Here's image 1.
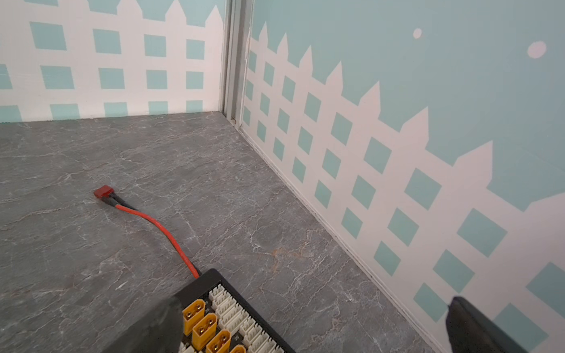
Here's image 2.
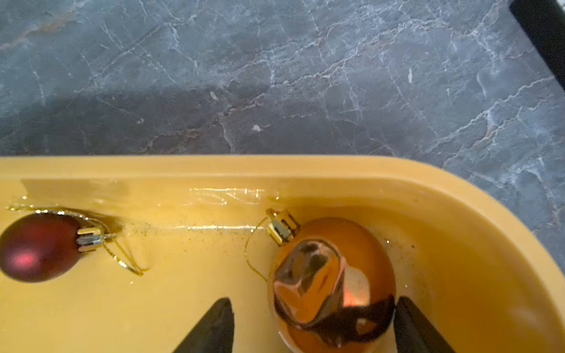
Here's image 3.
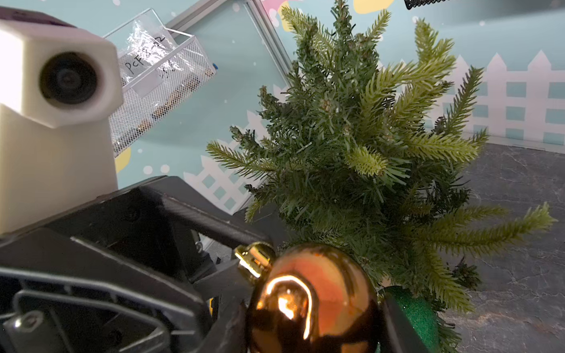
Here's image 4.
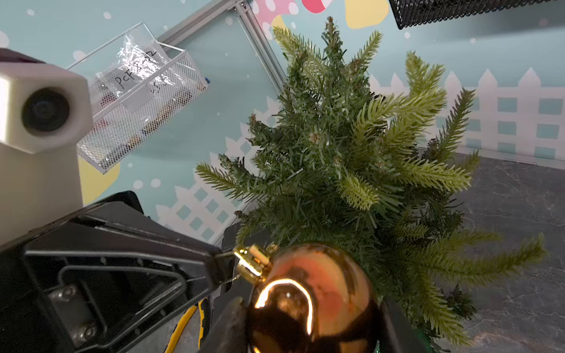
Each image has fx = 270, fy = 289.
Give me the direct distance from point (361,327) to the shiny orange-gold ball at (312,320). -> 0.015 meters
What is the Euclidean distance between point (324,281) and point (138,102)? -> 0.543 meters
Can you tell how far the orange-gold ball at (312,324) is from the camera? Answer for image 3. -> 0.075 meters
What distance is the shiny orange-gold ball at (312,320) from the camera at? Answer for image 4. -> 0.077 meters
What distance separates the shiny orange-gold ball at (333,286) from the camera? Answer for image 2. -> 0.087 meters
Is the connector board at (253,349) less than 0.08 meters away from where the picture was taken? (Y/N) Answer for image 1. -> N
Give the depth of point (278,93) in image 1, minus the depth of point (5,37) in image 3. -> 0.334 meters
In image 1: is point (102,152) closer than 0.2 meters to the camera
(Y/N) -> N
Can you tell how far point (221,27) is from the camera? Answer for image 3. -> 0.722 meters
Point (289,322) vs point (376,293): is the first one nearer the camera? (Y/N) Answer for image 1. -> Y
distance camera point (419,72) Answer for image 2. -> 0.136 meters
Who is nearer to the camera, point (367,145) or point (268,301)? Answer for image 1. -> Point (268,301)
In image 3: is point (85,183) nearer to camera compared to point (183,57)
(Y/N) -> Y
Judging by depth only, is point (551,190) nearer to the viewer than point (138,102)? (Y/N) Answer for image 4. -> Y
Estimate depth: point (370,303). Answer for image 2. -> 0.086 meters
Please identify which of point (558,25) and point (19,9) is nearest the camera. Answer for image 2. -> Point (558,25)
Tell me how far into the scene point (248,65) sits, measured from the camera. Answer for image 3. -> 0.790 meters
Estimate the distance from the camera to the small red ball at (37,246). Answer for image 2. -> 0.129 meters
